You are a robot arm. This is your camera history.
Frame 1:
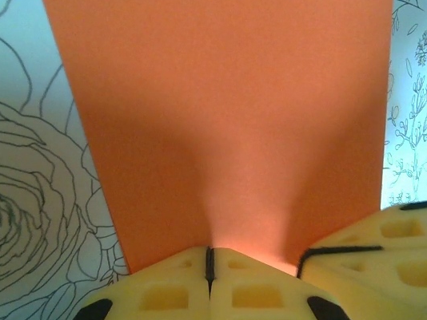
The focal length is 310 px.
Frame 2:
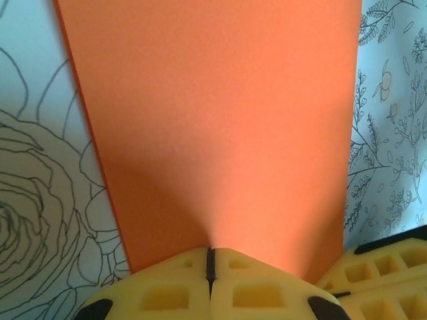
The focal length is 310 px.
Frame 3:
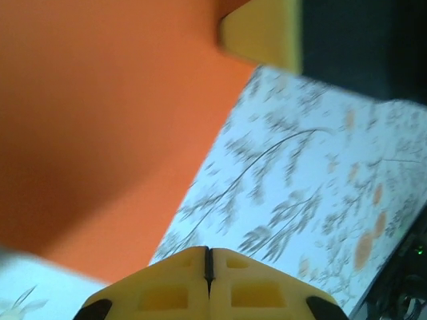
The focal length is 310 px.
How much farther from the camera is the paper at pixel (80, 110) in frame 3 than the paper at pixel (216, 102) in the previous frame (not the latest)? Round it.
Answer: 0.02 metres.
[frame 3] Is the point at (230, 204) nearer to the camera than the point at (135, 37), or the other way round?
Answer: The point at (135, 37).
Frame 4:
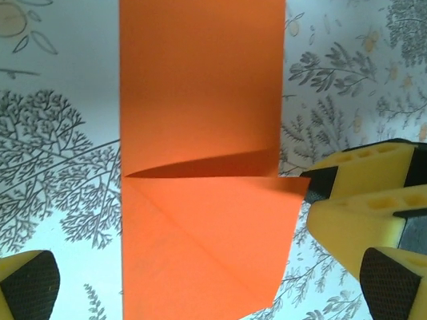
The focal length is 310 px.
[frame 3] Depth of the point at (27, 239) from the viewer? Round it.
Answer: About 0.10 metres.
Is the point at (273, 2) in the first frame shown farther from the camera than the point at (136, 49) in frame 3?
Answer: No.
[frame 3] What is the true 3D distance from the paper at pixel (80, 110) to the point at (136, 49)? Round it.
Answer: About 0.03 metres.
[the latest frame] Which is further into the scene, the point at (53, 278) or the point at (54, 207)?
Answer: The point at (54, 207).
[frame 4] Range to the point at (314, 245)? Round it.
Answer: About 0.23 metres.
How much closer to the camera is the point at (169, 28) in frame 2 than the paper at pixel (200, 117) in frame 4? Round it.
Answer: 0.09 metres.
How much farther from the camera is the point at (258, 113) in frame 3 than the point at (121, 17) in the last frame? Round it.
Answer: 0.04 metres.
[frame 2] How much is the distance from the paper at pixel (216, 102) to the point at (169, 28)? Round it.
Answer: About 0.02 metres.
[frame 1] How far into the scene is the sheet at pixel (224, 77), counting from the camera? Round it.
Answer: About 0.08 metres.
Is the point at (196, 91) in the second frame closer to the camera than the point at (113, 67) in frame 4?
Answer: Yes.
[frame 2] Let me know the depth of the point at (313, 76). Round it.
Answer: About 0.11 metres.
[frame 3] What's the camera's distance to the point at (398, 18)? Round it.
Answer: About 0.10 metres.
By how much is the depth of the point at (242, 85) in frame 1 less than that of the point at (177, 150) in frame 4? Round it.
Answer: 0.07 metres.
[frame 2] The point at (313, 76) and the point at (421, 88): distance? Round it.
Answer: About 0.11 metres.
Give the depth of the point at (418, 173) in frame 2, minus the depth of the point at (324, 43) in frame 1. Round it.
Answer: 0.10 metres.
